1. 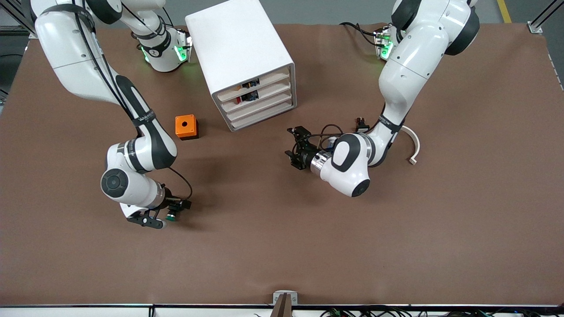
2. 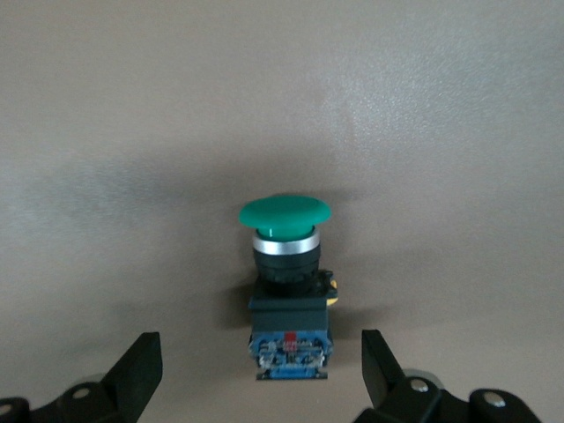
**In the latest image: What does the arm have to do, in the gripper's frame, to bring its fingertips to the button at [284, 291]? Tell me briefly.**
That's 11 mm to the right, 28 mm up and 15 mm back.

